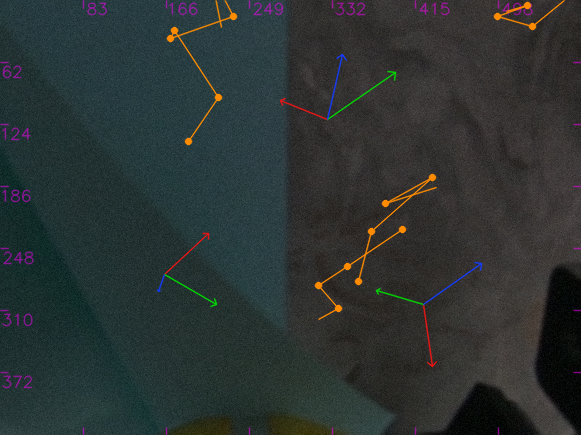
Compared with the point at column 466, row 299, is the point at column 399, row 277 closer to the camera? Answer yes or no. yes
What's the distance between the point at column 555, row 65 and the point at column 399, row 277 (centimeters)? 12.2 cm
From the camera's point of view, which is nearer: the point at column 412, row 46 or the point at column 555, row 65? the point at column 412, row 46
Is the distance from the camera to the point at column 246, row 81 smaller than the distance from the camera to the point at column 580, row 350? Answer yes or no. yes
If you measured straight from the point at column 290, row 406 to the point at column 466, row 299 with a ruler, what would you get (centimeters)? 15.1 cm
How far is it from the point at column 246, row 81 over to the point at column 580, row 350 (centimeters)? 10.8 cm
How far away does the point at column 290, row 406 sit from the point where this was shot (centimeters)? 10.1 cm
